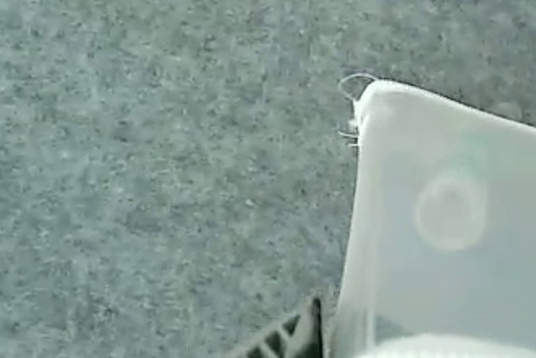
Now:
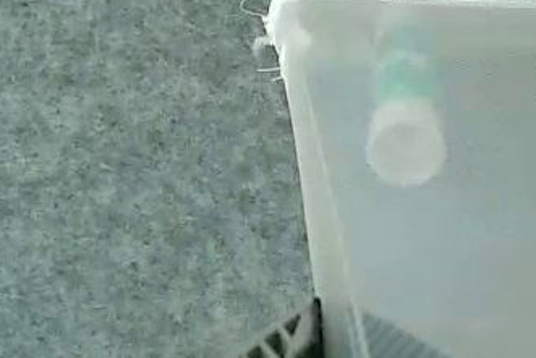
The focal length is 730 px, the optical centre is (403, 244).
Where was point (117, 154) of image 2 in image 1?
[263, 194]
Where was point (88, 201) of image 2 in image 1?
[229, 231]
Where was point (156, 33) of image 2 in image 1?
[316, 94]
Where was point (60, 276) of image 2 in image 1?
[191, 294]
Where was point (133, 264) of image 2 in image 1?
[258, 295]
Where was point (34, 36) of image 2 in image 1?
[211, 78]
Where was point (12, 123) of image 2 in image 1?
[176, 151]
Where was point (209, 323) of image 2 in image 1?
out of view
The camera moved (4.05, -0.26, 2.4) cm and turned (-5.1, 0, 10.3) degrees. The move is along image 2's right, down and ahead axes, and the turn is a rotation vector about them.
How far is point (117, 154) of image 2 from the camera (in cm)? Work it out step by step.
Same point in image 1: (263, 194)
Lens distortion: small
Corrected for the turn = (263, 194) rotated by (5.1, 0, -10.3) degrees = (249, 155)
Disparity in x = 249 - 117 = 132 px
Pixels from centre = 249 - 403 = -154 px
Depth = (focal length * move right - pixels from centre * move ahead) / disparity = (730 * 4.05 - (-154) * 2.4) / 132 = (2956.5 - (-369.6)) / 132 = 3326.1 / 132 = 25.2 cm
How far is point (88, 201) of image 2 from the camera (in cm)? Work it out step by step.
Same point in image 1: (229, 231)
Lens distortion: small
Corrected for the turn = (229, 231) rotated by (5.1, 0, -10.3) degrees = (223, 198)
Disparity in x = 223 - 88 = 135 px
Pixels from centre = 223 - 403 = -180 px
Depth = (focal length * move right - pixels from centre * move ahead) / disparity = (730 * 4.05 - (-180) * 2.4) / 135 = (2956.5 - (-432)) / 135 = 3388.5 / 135 = 25.1 cm
